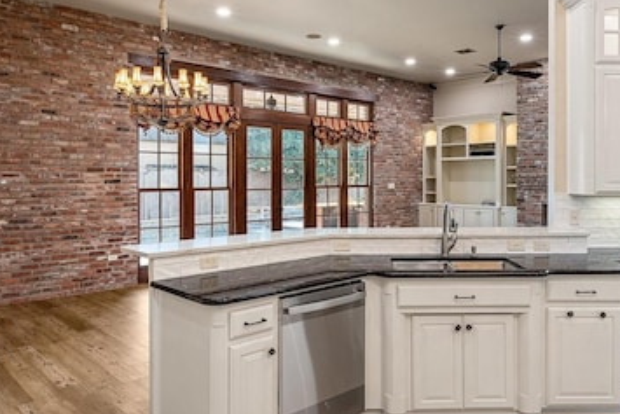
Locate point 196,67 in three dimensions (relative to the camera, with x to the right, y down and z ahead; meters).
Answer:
(-1.49, -1.88, 6.91)

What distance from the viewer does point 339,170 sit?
877 centimetres

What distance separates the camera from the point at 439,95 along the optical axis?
388 inches

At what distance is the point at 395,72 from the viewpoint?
9.10m

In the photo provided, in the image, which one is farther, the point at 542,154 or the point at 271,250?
the point at 542,154

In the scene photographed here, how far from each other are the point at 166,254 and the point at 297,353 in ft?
2.75

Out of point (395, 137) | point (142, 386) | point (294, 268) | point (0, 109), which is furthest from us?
point (395, 137)

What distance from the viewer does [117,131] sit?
633cm

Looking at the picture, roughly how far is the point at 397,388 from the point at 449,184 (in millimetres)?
7222

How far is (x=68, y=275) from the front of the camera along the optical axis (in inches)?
239

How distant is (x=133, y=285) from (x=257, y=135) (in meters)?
2.68

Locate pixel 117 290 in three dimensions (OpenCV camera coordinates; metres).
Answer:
(-2.24, 0.97, 6.37)

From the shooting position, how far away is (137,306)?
566 cm

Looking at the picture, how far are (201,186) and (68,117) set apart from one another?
1800 millimetres

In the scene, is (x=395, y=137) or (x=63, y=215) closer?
(x=63, y=215)

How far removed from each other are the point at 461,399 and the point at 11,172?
5014mm

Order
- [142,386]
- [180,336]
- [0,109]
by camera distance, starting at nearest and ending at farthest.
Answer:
[180,336] < [142,386] < [0,109]

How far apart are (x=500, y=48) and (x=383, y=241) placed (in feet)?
16.4

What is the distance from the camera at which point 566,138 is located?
11.6 feet

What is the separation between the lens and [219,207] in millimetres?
7250

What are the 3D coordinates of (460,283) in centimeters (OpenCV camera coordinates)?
(85, 43, 285)

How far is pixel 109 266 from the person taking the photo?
6.35 m

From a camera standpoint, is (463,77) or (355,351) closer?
(355,351)
